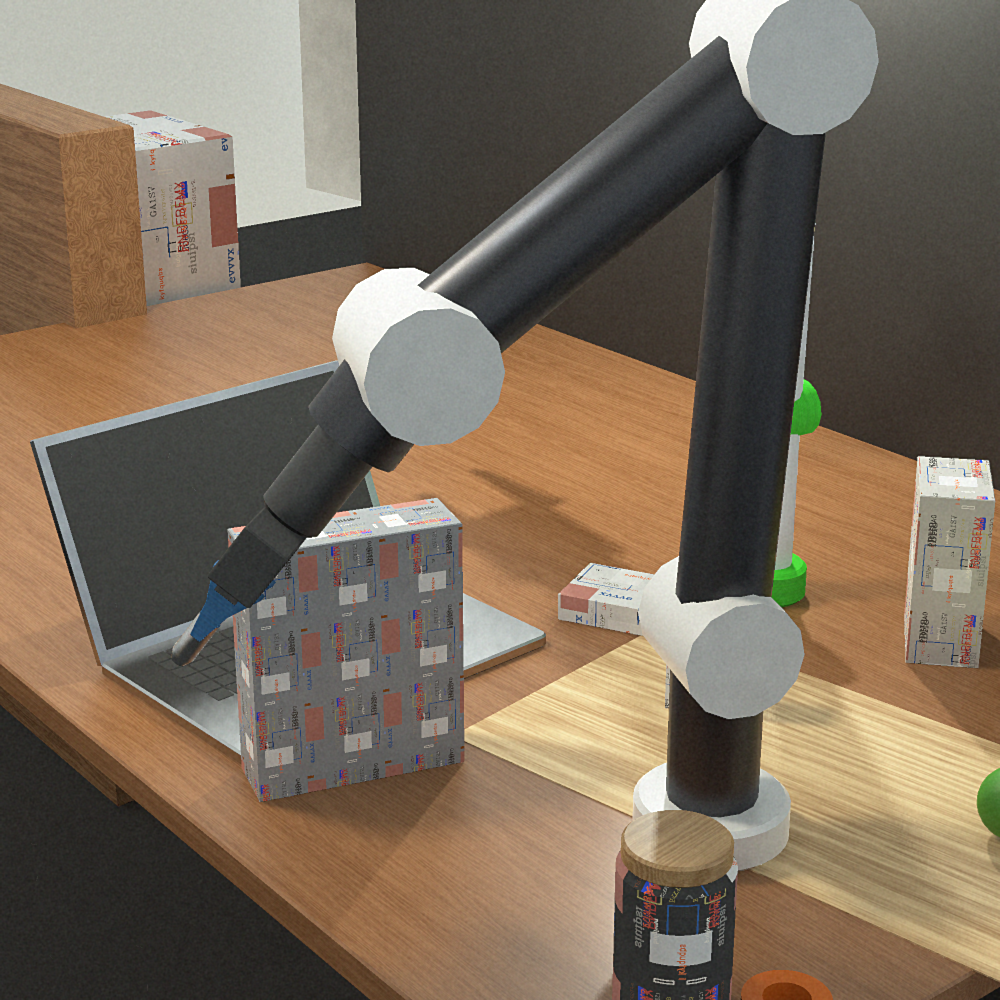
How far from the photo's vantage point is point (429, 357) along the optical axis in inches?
47.03

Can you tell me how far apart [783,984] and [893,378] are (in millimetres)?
1075

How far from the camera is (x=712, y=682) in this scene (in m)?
1.363

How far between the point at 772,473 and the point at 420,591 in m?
0.315

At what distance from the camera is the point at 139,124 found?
2.881 m

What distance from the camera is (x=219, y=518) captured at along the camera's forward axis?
1805 mm

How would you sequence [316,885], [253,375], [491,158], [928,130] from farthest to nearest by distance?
[491,158]
[253,375]
[928,130]
[316,885]

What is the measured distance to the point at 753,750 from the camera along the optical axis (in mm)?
1420

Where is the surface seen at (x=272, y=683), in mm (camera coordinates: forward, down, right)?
(1482, 141, -175)

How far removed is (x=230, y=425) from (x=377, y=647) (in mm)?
402

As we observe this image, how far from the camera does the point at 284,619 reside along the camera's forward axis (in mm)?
1467

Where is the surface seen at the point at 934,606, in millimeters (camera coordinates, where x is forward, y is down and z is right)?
(1712, 94, 385)

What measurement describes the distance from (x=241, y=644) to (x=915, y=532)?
616 mm

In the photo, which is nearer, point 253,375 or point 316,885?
point 316,885

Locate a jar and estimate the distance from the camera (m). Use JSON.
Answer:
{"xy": [674, 908], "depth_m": 1.193}

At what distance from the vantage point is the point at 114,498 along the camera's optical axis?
1.741m

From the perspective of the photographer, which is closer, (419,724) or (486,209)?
(419,724)

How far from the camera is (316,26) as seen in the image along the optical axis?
6621 mm
